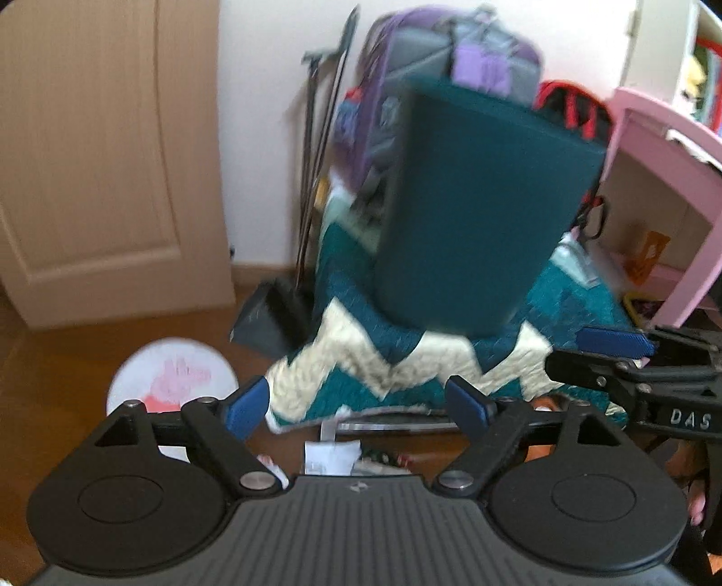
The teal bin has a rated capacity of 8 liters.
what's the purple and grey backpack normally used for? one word Carrying
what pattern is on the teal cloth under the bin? It has white zigzag bands on teal.
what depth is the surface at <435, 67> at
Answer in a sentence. The depth is 437 millimeters.
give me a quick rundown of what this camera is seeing A two-fingered black gripper is pointed at a wooden floor in a room with a tan door on the left. Ahead of it there's a patterned cloth with a big dark container on it, plus a backpack and a long-handled dustpan behind. Some pink furniture stands on the right and a few small bits are scattered on the floor.
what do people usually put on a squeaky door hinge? a bit of oil
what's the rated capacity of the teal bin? The teal bin is rated for 8 liters.
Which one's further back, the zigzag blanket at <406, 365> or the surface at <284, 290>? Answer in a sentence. The farther one is the surface at <284, 290>.
